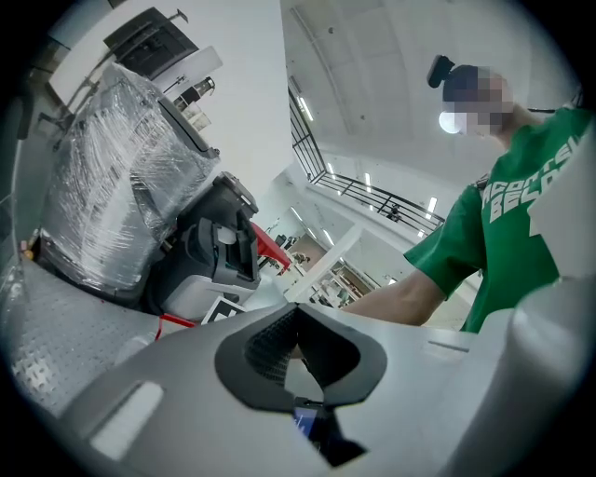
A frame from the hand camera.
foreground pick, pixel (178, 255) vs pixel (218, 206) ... pixel (178, 255)
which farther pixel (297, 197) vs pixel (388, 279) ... pixel (297, 197)
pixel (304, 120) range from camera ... 3.39 m
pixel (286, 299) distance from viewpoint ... 3.00 m
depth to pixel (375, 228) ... 2.84 m
